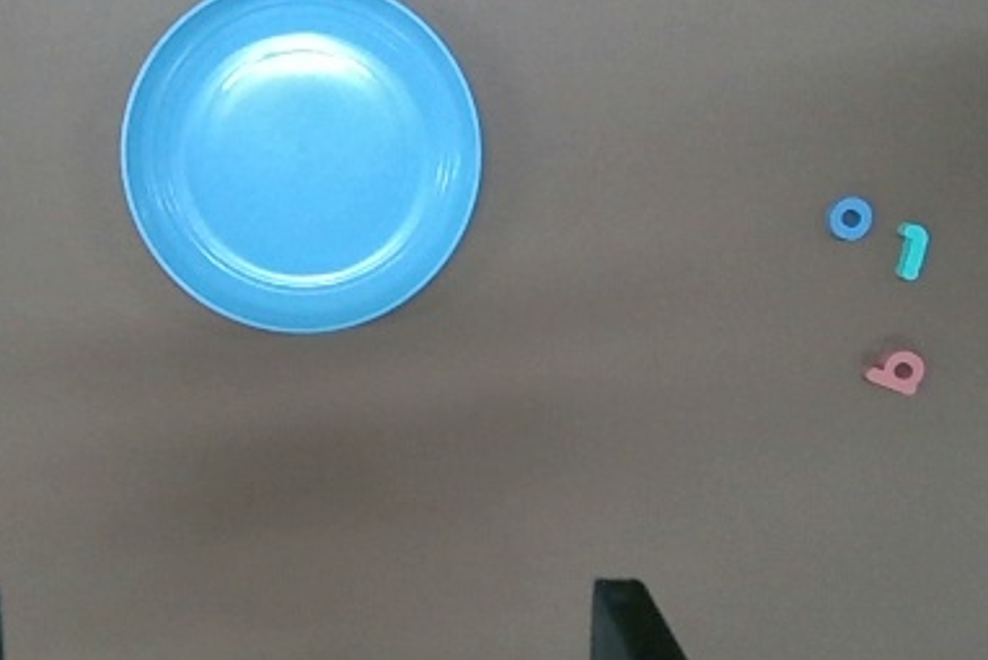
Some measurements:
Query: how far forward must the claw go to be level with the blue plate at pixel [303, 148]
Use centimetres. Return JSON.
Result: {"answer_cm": 41}
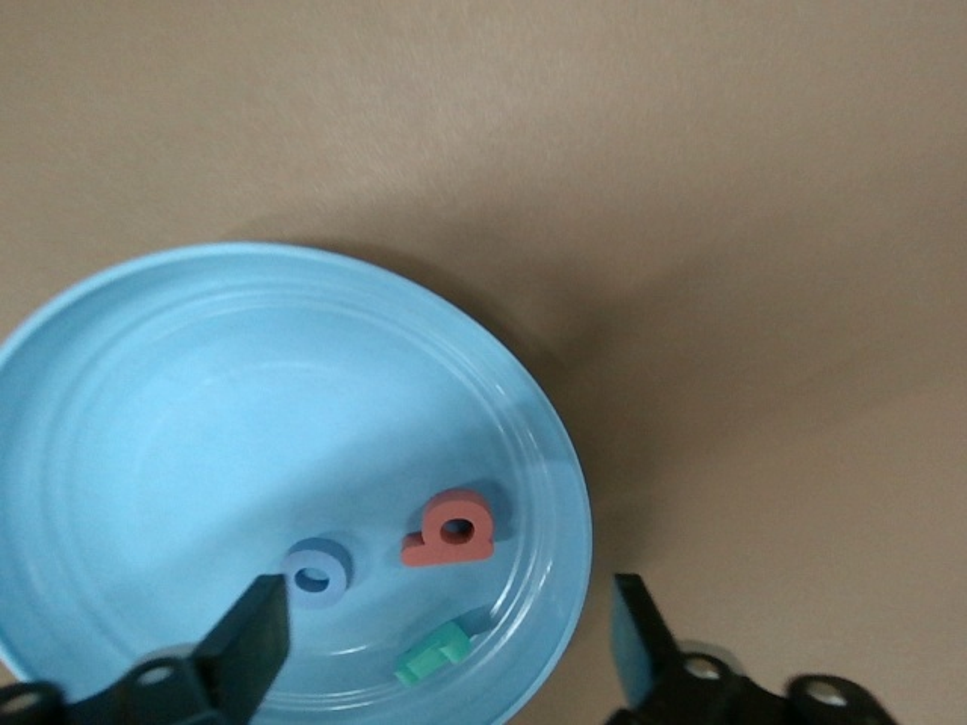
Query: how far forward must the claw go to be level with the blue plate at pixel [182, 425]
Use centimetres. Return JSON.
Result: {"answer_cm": 3}
